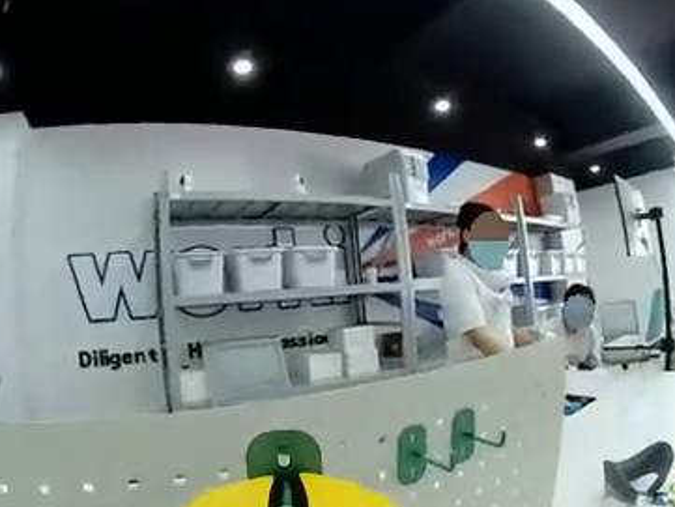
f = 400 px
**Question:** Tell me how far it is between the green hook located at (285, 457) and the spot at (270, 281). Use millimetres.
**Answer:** roughly 2090 millimetres

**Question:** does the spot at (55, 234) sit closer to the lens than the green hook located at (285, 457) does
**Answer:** no

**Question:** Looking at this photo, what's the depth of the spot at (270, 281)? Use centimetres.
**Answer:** roughly 216.2 centimetres

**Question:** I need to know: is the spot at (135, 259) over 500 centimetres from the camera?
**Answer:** no

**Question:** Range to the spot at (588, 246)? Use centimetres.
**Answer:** roughly 507.8 centimetres

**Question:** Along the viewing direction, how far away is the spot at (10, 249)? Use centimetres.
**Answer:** roughly 171.8 centimetres

